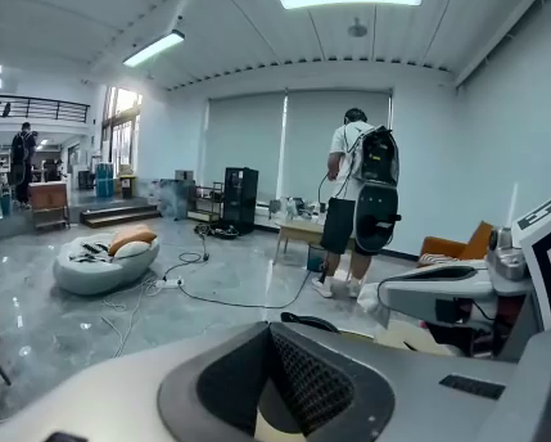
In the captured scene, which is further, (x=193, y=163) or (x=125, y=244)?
(x=193, y=163)

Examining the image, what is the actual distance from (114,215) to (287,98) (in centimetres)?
389.1

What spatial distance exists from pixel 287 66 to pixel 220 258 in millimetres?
3255

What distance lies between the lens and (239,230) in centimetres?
315.3

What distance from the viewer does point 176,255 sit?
2.046m

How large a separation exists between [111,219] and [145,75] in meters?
2.929

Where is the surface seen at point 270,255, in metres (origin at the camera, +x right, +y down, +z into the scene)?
(-0.063, 0.428, 2.412)

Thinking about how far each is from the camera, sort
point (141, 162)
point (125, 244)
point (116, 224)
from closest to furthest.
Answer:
point (125, 244)
point (116, 224)
point (141, 162)

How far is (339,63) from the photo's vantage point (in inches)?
100.52

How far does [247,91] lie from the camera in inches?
135.09

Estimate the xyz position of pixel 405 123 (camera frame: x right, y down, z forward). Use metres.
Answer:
(1.996, -1.503, 2.544)

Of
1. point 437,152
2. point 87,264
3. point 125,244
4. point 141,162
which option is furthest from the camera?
point 141,162

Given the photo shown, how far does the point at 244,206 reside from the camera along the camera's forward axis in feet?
10.311

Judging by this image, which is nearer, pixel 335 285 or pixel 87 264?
pixel 87 264

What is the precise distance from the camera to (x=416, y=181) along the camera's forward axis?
260.9 cm

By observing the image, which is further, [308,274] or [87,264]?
[308,274]

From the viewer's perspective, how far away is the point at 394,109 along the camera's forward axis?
2.569 metres

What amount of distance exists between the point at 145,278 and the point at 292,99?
3.538 meters

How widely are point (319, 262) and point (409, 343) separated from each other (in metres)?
1.726

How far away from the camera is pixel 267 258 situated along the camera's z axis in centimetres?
229.8

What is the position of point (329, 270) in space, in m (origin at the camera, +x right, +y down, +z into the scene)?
(0.469, 0.425, 1.624)

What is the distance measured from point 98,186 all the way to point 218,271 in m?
4.926

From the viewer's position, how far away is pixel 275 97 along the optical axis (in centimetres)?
332.3
